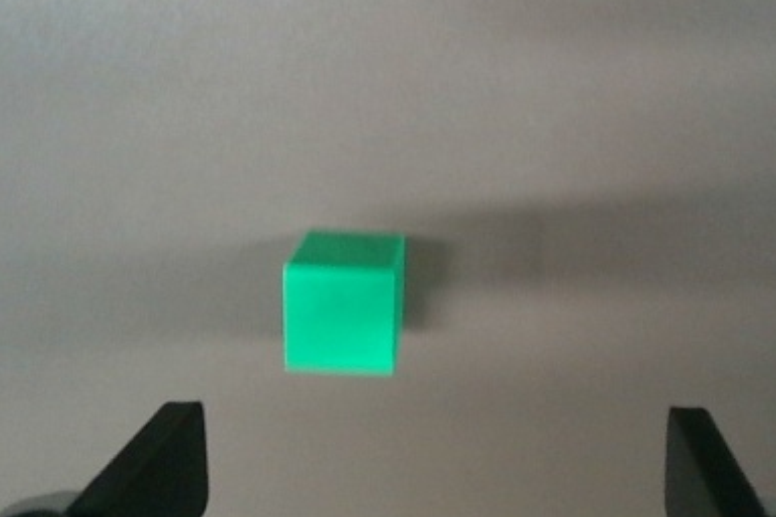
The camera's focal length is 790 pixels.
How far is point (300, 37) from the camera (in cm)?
24.0
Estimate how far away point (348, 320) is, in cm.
23.0
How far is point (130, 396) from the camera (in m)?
0.265
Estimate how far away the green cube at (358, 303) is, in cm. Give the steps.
Actual size: about 3.5 cm
Edge pixels: (283, 300), (402, 305)
Size in pixels = sqrt((402 - 283)^2 + (305 - 300)^2) = 119 px
Distance = focal length * actual size / size in pixels = 790 * 3.5 / 119 = 23.2 cm
